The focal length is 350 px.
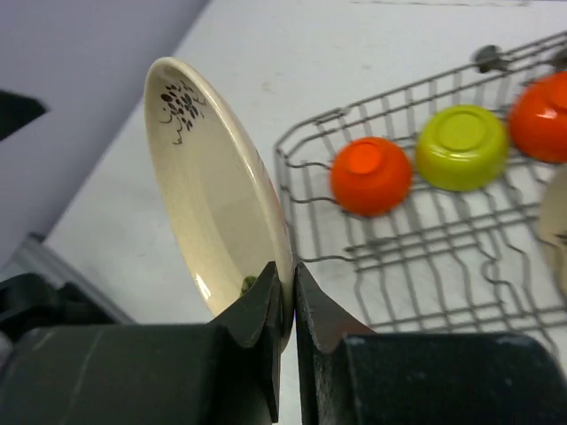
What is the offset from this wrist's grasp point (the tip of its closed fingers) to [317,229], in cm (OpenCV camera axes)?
(3.9, -0.2, 34.0)

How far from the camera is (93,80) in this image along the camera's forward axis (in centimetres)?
71.2

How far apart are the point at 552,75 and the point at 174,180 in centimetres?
43.2

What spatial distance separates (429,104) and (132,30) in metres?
0.637

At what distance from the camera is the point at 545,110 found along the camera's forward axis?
379mm

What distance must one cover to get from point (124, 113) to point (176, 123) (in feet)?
2.329

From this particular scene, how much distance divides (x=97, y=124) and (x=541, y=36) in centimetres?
81.5

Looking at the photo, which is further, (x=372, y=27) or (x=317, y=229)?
(x=372, y=27)

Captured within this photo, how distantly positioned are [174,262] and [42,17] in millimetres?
498

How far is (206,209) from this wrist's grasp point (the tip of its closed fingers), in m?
0.075

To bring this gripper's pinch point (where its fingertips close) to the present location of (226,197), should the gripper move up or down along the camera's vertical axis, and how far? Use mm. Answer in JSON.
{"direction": "up", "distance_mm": 29}

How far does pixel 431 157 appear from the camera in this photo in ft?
1.364

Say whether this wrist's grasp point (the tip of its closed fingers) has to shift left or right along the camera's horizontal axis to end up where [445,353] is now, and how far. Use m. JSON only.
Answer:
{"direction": "right", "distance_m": 0.016}

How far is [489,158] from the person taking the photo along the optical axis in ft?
1.285

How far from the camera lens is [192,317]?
20.04 inches

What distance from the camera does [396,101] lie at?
52.5 cm

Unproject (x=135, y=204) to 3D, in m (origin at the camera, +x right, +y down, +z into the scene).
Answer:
(-0.288, -0.024, 0.643)

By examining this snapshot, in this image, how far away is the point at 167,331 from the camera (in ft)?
0.111

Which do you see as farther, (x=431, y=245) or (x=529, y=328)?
(x=431, y=245)

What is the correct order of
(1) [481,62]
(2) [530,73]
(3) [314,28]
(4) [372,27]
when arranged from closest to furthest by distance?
(1) [481,62] < (2) [530,73] < (4) [372,27] < (3) [314,28]

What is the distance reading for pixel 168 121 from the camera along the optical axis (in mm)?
185

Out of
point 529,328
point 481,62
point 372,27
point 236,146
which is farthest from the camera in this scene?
point 372,27

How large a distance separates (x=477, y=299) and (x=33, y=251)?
791mm

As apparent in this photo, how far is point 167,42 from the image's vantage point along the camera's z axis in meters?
0.816

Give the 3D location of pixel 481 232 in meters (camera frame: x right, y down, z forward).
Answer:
(0.225, 0.017, 0.408)

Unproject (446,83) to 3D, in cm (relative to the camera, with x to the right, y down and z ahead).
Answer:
(22.7, -19.7, 50.6)

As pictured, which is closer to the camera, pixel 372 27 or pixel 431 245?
pixel 431 245
